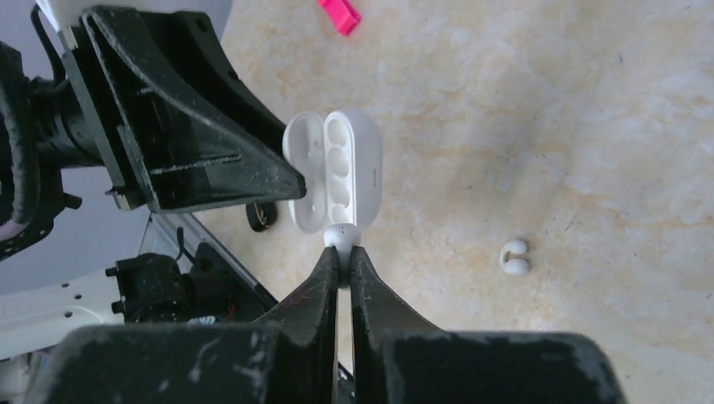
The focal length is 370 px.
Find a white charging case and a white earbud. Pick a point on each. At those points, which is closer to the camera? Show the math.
White charging case: pixel (331, 146), depth: about 18.2 cm
White earbud: pixel (514, 267), depth: about 28.5 cm
Comparison: 18.2 < 28.5
Closer: white charging case
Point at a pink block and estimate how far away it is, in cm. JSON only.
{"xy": [343, 23], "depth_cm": 42.2}
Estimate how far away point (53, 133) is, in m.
0.21
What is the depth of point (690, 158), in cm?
23.5
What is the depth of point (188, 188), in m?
0.20
